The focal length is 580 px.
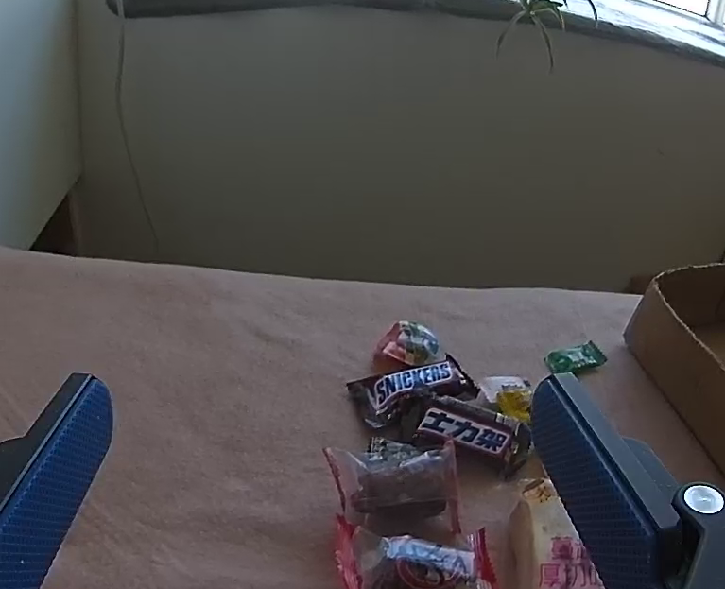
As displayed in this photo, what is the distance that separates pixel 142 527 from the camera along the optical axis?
10.52 inches

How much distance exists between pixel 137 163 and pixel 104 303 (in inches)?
17.85

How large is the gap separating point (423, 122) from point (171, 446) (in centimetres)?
60.8

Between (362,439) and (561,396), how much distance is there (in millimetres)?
253

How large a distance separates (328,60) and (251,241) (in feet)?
0.99

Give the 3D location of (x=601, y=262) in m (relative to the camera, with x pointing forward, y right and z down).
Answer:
(0.983, 0.430, -0.048)

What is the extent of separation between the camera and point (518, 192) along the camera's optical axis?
87.4 centimetres

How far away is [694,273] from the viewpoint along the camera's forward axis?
1.412 ft

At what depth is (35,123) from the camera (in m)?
0.59

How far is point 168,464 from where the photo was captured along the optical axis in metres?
0.30

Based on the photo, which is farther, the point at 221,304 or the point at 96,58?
the point at 96,58

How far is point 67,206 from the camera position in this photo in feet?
2.66

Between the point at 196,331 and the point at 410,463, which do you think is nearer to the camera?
the point at 410,463

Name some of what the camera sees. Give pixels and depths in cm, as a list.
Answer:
- dark chocolate bar (471, 434): 33.3 cm

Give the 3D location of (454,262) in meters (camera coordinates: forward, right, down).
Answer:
(0.939, 0.149, -0.051)

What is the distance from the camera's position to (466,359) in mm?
410

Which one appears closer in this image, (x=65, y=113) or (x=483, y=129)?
(x=65, y=113)

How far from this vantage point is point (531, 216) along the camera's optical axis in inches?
35.59
